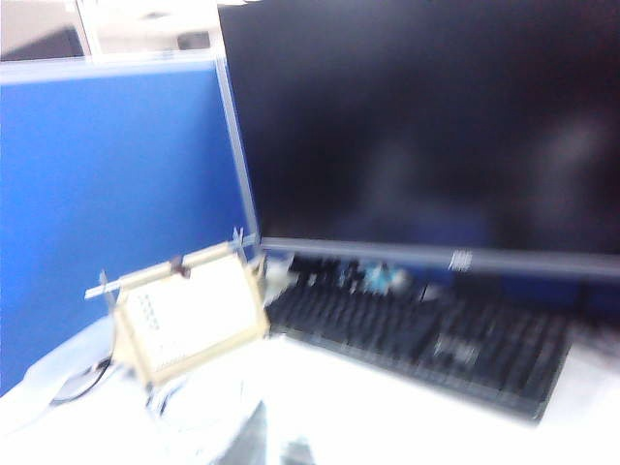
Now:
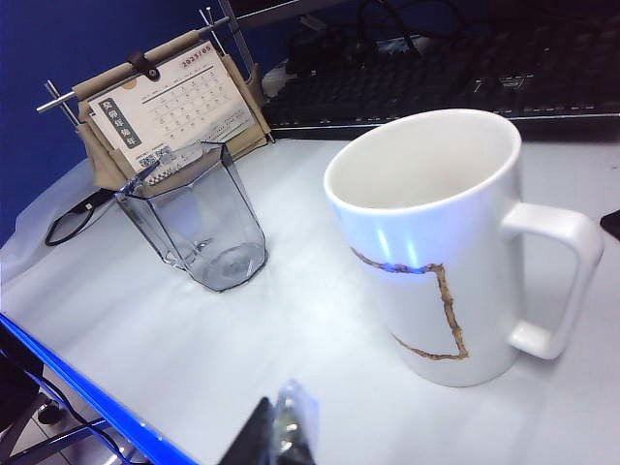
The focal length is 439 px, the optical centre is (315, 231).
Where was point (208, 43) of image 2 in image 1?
[235, 254]
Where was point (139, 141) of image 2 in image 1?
[158, 327]
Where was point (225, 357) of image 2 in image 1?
out of view
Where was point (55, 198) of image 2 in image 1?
[68, 357]
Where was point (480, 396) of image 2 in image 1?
out of view
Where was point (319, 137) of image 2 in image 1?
[309, 346]
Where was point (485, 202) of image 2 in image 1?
out of view
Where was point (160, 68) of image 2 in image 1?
[193, 270]
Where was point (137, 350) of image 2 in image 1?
out of view
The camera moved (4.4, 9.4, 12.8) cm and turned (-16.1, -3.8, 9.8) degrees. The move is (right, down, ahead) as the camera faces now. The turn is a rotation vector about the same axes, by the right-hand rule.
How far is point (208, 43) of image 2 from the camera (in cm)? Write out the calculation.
Same point in image 1: (235, 254)
Lens distortion: small
Without the rotation = (235, 254) rotated by (16.1, 3.8, -9.8) degrees = (258, 141)
Parallax in y = 141 - 43 = 98 px
Pixels from centre = 141 - 231 = -90 px
Depth = (focal length · move down - pixels from centre · move ahead) / parallax = (439 · 9.4 - (-90) · 12.8) / 98 = (4126.6 - (-1152)) / 98 = 5278.6 / 98 = 53.9 cm
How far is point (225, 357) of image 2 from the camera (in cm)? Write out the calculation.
Same point in image 1: out of view, so can't triangulate
Estimated depth ≈ 30.5 cm
